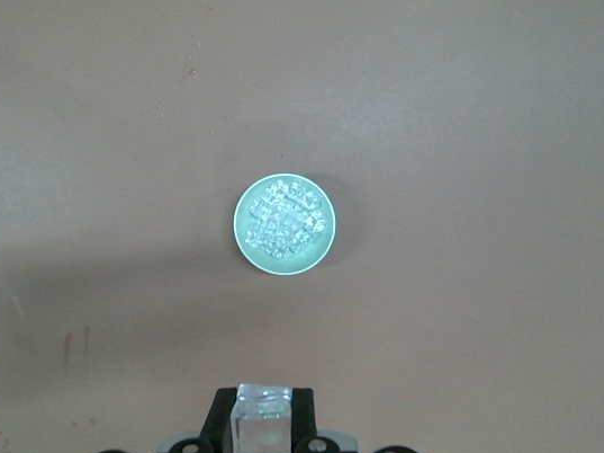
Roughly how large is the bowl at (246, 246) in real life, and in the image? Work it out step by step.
Actual size ~ 13.6 cm
Opposite edges: (233, 224), (335, 224)
Apparent size = 335 - 233 = 102 px
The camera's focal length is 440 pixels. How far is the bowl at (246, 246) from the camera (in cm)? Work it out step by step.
Depth = focal length * actual size / apparent size = 440 * 13.6 / 102 = 58.7 cm
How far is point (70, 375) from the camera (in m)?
0.677
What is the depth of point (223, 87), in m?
0.592
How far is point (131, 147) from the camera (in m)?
0.610
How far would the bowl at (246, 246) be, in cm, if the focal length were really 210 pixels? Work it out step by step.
Depth = focal length * actual size / apparent size = 210 * 13.6 / 102 = 28.0 cm
